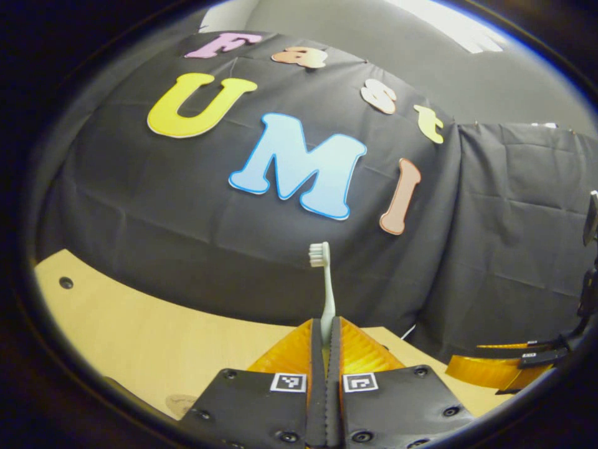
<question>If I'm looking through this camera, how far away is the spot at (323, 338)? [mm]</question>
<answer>101 millimeters.</answer>
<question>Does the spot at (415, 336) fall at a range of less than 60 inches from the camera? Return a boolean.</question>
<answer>True</answer>
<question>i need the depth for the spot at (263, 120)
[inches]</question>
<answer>22.8 inches.</answer>
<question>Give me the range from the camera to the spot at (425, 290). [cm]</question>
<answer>88.9 centimeters.</answer>
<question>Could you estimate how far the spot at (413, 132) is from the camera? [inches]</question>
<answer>30.0 inches.</answer>
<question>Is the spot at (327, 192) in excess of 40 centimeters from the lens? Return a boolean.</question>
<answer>True</answer>
